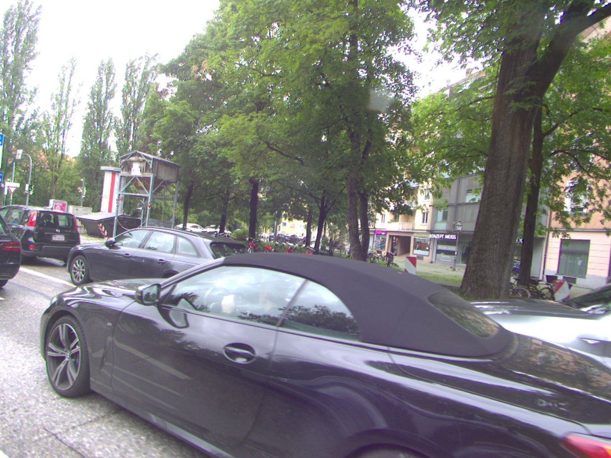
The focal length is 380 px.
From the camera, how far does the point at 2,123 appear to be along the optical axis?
148 feet

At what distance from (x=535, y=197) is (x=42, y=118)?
211 ft

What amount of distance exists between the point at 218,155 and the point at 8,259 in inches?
558

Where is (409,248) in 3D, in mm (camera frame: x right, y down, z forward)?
(14080, 2603, 52097)

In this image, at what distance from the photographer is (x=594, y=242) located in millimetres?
27682

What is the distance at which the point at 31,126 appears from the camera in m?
49.2

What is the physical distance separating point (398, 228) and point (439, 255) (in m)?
8.53

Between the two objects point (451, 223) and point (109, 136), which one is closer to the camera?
point (451, 223)

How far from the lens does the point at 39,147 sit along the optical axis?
50146mm

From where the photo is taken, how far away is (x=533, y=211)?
622 inches

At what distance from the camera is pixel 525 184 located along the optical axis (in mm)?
9459

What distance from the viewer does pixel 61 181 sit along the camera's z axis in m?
61.2

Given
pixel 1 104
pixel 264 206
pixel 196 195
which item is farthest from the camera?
pixel 1 104

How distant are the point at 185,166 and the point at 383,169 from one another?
13743mm

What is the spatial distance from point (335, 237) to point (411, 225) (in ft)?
62.2

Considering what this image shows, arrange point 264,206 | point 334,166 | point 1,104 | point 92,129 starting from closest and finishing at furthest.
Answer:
point 334,166 < point 264,206 < point 1,104 < point 92,129

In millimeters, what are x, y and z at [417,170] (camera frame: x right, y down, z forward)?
(3872, -1956, 13355)

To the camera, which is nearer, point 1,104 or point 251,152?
point 251,152

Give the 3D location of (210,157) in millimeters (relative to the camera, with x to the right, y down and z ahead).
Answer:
(-4363, -3130, 17074)

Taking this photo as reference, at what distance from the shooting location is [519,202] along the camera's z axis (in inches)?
365

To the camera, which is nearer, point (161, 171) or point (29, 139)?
point (161, 171)

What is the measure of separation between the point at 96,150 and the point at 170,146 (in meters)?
48.1

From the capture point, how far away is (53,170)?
180 feet
